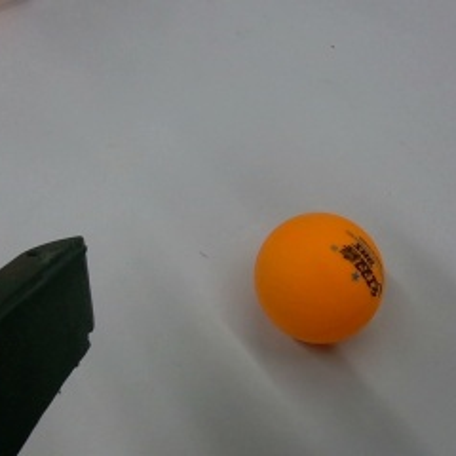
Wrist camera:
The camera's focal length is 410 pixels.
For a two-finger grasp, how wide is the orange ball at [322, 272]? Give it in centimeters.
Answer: About 3.7 cm.
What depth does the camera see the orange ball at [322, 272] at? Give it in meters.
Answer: About 0.110 m.
